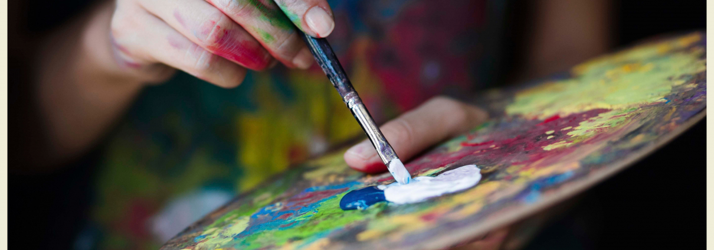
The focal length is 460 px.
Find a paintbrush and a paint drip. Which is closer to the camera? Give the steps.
Paintbrush: pixel (356, 104), depth ≈ 23.3 cm
Paint drip: pixel (412, 189), depth ≈ 18.6 cm
Comparison: 18.6 < 23.3
Closer to the camera: paint drip
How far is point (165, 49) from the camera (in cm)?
24.2
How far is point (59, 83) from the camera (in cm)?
32.2
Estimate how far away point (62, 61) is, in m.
0.32
